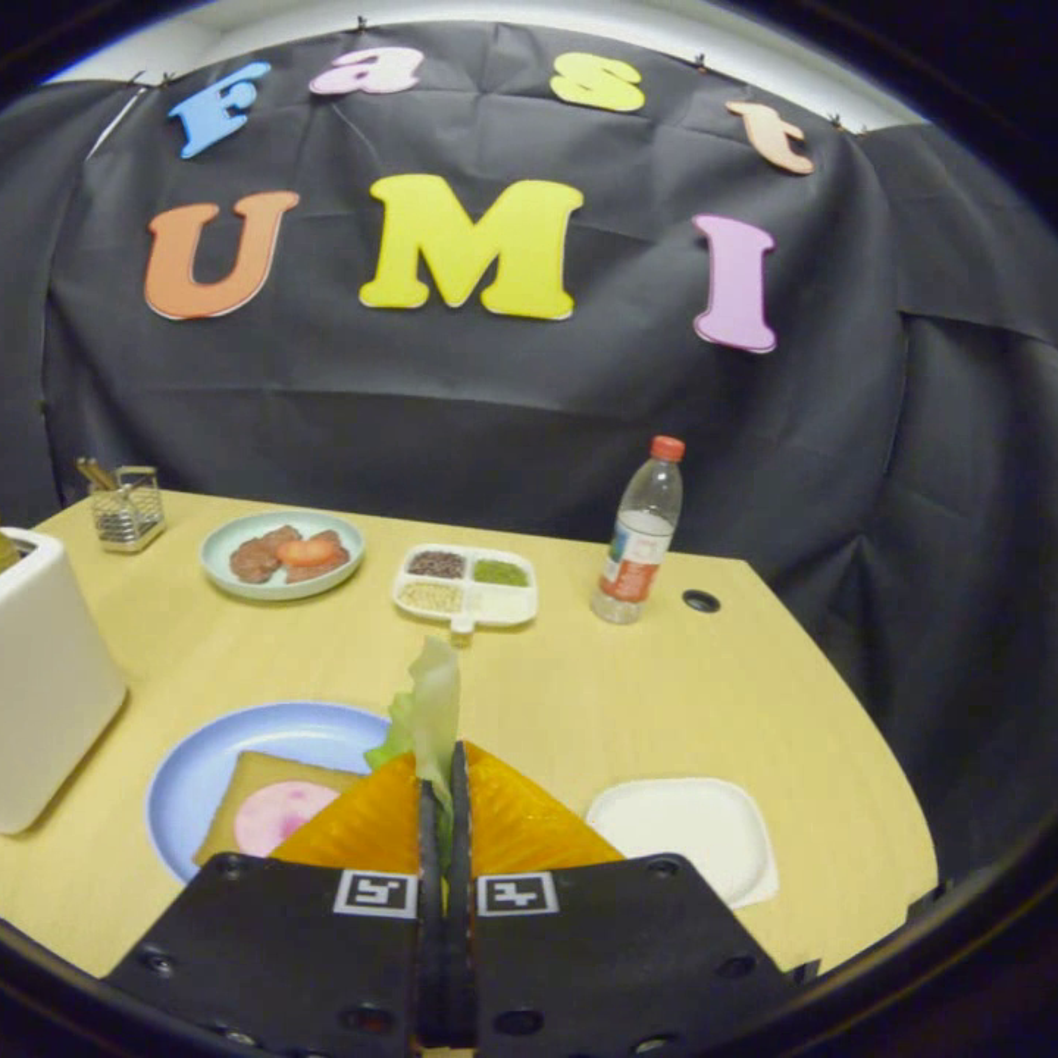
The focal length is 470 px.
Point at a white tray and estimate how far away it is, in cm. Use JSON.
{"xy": [492, 604], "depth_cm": 51.1}
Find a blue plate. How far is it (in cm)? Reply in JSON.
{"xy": [316, 732], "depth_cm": 30.8}
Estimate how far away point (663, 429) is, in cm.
74.6
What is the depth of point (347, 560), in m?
0.57
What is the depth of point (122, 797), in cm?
21.5
